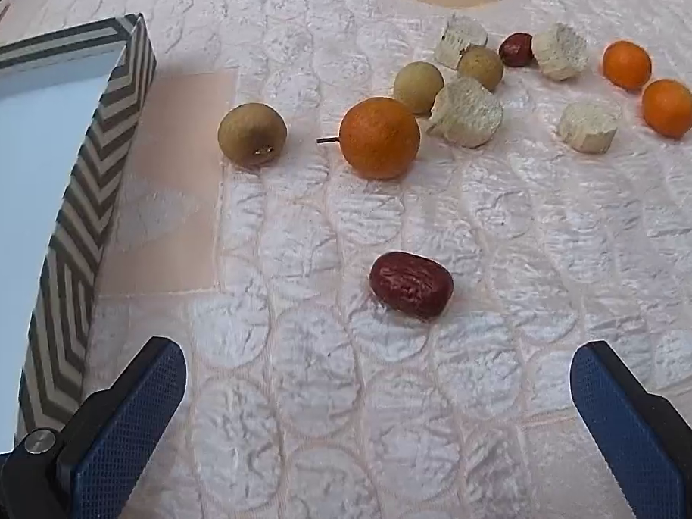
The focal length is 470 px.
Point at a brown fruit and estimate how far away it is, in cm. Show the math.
Location: (410, 283)
Edges: (370, 271), (450, 296)
Size in pixels = √((450 − 370)² + (296 − 271)²) = 84 px
True size ≈ 2.8 cm
Depth = focal length × true size ÷ size in pixels = 470 × 2.8 ÷ 84 = 15.7 cm
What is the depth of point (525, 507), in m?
0.118
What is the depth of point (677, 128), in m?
0.215
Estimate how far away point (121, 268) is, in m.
0.160
